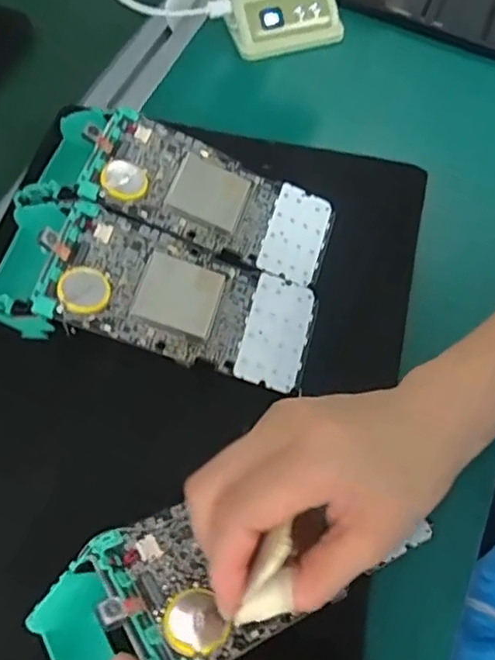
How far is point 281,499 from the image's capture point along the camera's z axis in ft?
0.683

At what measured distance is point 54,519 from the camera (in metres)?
0.353

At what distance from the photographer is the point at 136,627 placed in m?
0.224

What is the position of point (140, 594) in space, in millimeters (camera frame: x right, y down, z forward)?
(-40, 100, 233)

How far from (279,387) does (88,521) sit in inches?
5.40

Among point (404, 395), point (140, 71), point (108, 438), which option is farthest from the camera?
point (140, 71)

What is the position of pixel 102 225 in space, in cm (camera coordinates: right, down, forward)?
(-7.4, -5.4, 33.5)

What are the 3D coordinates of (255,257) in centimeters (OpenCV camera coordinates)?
(0.5, -4.0, 35.3)

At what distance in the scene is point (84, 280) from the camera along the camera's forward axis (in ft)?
1.048

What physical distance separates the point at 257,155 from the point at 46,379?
193mm

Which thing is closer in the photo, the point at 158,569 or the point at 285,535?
the point at 285,535

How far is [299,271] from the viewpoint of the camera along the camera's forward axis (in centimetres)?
35.8

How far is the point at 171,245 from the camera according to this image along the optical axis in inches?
13.41

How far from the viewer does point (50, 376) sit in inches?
14.30

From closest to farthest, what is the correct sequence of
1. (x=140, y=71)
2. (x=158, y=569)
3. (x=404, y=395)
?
(x=158, y=569) < (x=404, y=395) < (x=140, y=71)

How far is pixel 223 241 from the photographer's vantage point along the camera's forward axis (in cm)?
35.1

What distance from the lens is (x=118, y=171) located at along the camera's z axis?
13.74 inches

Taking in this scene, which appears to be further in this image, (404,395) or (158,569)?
(404,395)

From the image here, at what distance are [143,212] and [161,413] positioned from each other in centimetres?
11.7

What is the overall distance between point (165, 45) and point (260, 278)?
0.888ft

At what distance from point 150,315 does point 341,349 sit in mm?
118

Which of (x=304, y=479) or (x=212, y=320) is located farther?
(x=212, y=320)

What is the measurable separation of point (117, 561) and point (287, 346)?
0.470 feet
